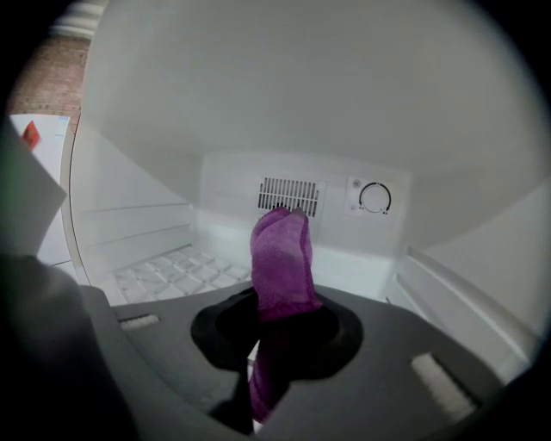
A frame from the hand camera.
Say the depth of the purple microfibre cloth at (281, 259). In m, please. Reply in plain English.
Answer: The camera is separated from the purple microfibre cloth at (281, 259) by 0.088 meters.
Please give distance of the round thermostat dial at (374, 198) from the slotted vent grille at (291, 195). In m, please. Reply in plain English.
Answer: The slotted vent grille at (291, 195) lies at a distance from the round thermostat dial at (374, 198) of about 0.106 meters.
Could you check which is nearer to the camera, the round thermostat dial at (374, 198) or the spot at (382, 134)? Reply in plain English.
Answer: Between the round thermostat dial at (374, 198) and the spot at (382, 134), the one closer to the camera is the spot at (382, 134).
